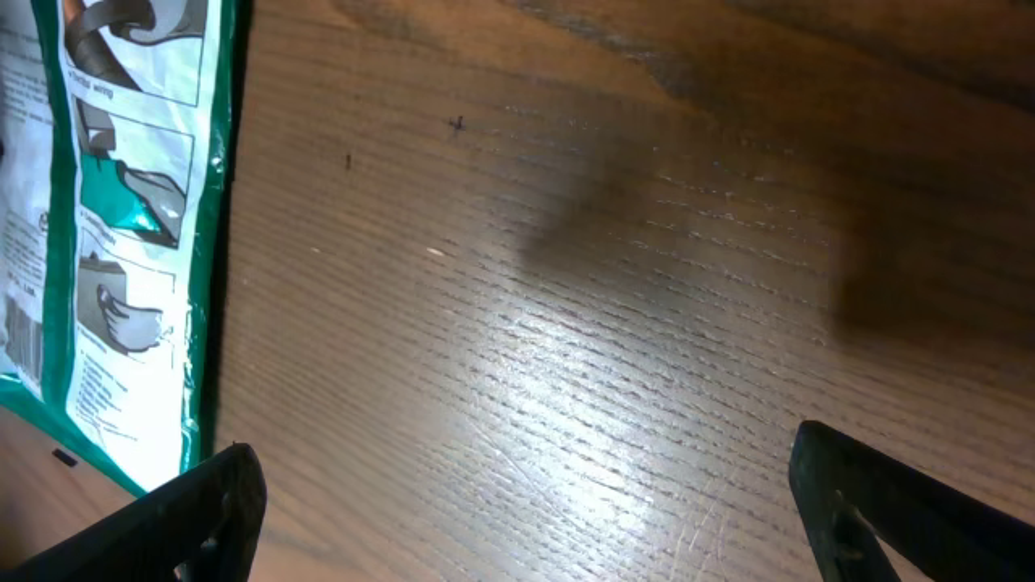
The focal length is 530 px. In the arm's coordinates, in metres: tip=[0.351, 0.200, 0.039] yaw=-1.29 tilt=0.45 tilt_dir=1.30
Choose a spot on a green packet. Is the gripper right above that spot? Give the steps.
Green packet: at (117, 75)
Spot straight below the gripper: (585, 386)
Offset right in the image ~ -0.144 m
Offset up in the image ~ 0.086 m
Image right, in the arm's axes = (cos(yaw), sin(yaw)) = (cos(-1.29), sin(-1.29)) = (0.277, -0.961)
Image up, in the arm's axes = (-sin(yaw), cos(yaw)) = (0.961, 0.277)
Move = offset right * image right + offset up * image up = -0.144 * (0.277, -0.961) + 0.086 * (0.961, 0.277) = (0.043, 0.162) m
Goal = tip + move = (0.351, 0.200) + (0.043, 0.162) = (0.394, 0.362) m
Distance to move = sqrt(0.043**2 + 0.162**2) = 0.168 m
Lined up (within 0.02 m)? 0.168 >= 0.02, so no
